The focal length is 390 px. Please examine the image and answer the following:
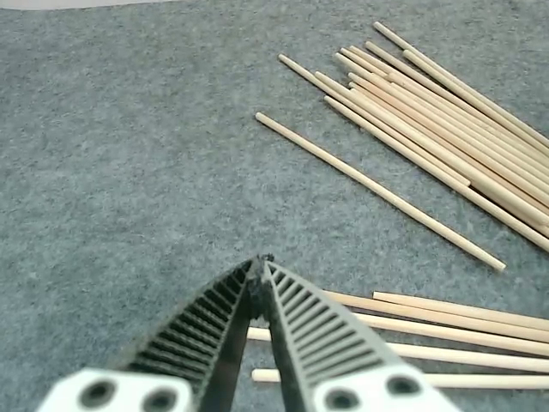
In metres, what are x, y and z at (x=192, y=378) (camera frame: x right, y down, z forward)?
(-0.017, 0.036, 0.081)

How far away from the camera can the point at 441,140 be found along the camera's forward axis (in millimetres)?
265

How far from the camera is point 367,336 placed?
0.090 m

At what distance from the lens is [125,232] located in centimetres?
25.3

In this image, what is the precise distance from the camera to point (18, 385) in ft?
0.662

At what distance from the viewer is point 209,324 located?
3.91 inches

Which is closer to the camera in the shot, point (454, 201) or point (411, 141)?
point (454, 201)

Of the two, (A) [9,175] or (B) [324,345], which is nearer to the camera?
(B) [324,345]

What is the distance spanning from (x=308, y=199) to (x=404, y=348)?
0.105 metres

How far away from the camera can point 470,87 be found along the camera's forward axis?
29.8cm

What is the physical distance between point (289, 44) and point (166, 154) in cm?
16.0

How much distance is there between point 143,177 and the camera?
28.0cm

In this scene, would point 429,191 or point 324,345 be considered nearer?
point 324,345

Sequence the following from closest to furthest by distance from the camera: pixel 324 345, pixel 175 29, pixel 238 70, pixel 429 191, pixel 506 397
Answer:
pixel 324 345 < pixel 506 397 < pixel 429 191 < pixel 238 70 < pixel 175 29

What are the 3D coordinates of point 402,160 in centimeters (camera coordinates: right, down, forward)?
(8.7, -3.1, 26.4)

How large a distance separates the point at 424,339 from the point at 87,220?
8.65 inches

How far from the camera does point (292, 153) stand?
0.279 m

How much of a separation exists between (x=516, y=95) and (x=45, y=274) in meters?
0.350

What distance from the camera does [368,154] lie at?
0.271m

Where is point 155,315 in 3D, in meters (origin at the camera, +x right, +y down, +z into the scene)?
(-0.066, 0.061, 0.217)

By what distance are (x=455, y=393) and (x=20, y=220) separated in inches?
11.19

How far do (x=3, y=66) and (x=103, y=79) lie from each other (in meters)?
0.123

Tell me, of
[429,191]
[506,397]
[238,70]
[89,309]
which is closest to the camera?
[506,397]
